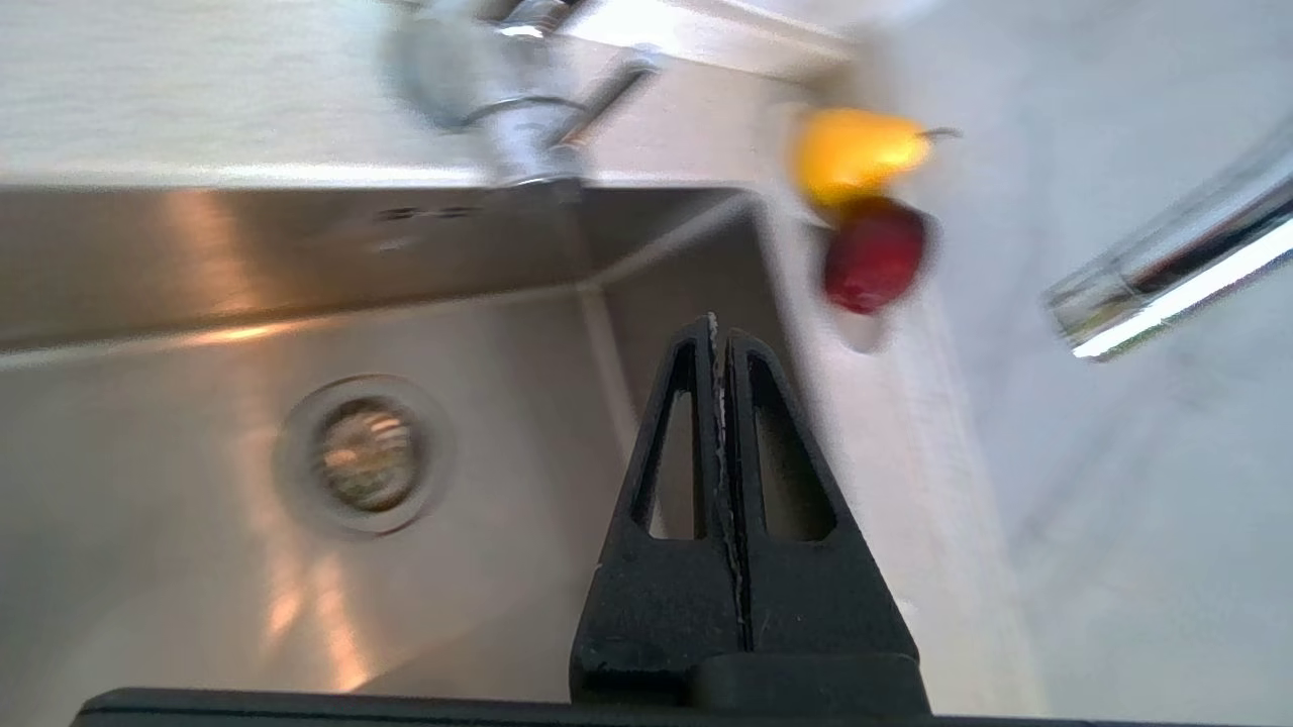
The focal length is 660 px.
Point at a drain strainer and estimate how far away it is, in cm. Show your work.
Location: (361, 455)
Edges: (292, 412), (435, 484)
Apparent span = sqrt((435 - 292)^2 + (484 - 412)^2) = 160 px
Actual span: about 11.6 cm
Depth = focal length * actual span / apparent span = 660 * 11.6 / 160 = 47.9 cm
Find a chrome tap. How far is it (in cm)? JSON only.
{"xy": [487, 72], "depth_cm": 26.6}
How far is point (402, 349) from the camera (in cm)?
52.9
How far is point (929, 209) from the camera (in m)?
0.546
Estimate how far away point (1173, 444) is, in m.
0.456
